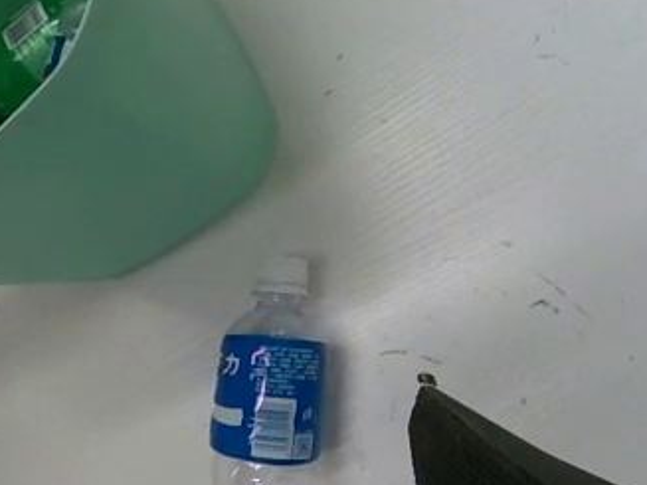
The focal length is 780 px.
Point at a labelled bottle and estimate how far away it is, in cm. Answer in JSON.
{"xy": [270, 392], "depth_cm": 42.1}
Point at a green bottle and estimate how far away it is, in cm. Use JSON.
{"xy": [26, 50], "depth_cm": 47.0}
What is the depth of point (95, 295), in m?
0.524
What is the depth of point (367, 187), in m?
0.463
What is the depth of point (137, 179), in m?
0.346
